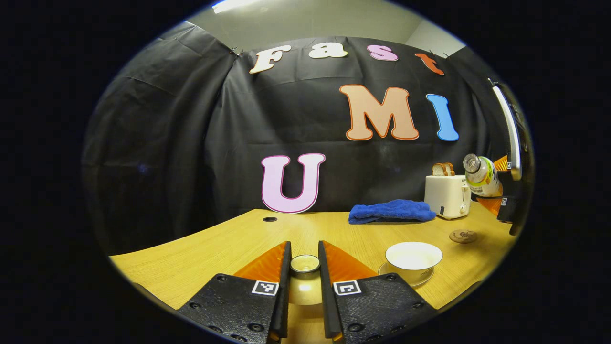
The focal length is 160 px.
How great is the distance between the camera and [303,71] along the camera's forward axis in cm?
70.3

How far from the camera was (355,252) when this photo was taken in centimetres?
28.4

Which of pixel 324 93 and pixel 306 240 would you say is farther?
pixel 324 93

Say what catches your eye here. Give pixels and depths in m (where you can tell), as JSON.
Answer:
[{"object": "cream toaster", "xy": [447, 196]}, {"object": "blue cloth", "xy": [390, 211], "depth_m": 0.445}]

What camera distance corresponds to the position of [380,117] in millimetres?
607

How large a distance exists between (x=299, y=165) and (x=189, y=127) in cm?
63.1

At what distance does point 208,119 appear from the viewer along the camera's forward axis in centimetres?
69.5

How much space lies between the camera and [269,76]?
0.76m

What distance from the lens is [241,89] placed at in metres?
0.79

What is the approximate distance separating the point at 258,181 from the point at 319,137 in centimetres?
39.6

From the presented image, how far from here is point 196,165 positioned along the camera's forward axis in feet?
2.05

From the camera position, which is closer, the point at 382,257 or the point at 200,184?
the point at 382,257

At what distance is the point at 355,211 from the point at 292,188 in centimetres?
35.3

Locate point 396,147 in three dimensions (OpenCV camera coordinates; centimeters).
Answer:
(42.9, -14.2, 61.7)

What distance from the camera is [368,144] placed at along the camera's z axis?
650mm

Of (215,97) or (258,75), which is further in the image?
(258,75)

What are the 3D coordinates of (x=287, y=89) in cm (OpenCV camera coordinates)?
(-10.4, -54.3, 73.5)

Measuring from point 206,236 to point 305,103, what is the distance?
2.524 feet
